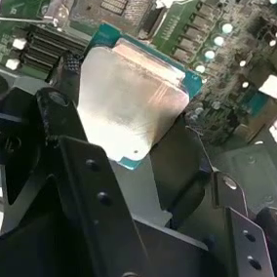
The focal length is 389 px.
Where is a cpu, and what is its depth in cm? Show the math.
Pixel: (128, 102)
Endpoints: (80, 72), (170, 125)
Apparent size = √((170 - 80)² + (125 - 72)²) = 104 px
Actual size ≈ 4.1 cm
Depth = focal length × actual size / apparent size = 389 × 4.1 / 104 = 15.3 cm
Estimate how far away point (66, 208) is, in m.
0.078
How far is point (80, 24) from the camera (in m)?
0.319
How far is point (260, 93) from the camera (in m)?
0.347
